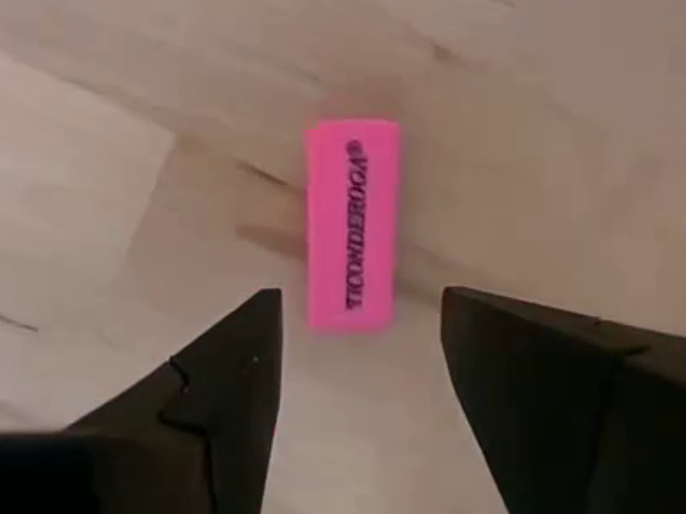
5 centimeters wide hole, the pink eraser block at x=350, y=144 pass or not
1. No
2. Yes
2
